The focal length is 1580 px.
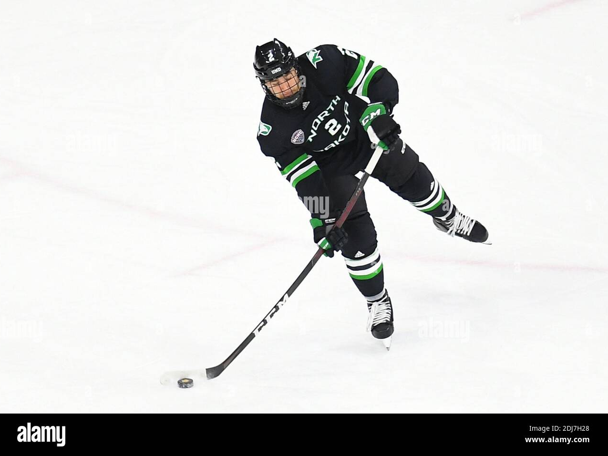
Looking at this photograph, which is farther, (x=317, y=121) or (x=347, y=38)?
(x=347, y=38)

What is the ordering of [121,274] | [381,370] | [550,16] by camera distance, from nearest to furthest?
[381,370]
[121,274]
[550,16]

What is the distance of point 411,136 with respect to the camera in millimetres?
10961

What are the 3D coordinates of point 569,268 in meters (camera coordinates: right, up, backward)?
(1.42, -0.22, -8.47)

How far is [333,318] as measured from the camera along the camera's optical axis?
25.9 ft

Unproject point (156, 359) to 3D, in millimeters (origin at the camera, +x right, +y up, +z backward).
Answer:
(-664, -592, -7097)

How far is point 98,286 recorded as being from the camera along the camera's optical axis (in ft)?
28.2

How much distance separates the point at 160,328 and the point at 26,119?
4.32 metres

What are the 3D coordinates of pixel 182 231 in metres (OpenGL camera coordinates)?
(-0.75, -0.02, -9.84)

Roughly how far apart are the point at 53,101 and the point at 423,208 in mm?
4835

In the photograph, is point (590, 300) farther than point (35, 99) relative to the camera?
No

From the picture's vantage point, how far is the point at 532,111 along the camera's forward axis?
35.5 ft

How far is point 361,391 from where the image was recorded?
630 centimetres

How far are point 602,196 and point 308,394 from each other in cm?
390

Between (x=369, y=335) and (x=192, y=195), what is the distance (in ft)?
10.5

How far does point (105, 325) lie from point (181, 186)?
9.37 ft

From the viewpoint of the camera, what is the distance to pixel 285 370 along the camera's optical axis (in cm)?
680

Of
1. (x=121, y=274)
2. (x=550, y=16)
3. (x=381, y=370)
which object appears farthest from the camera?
(x=550, y=16)

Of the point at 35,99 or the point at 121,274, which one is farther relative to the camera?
the point at 35,99

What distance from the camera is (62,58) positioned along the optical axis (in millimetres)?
12382

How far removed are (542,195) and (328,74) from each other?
3144 millimetres

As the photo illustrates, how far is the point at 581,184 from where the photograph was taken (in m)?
9.82

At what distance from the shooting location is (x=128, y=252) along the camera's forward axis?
935cm
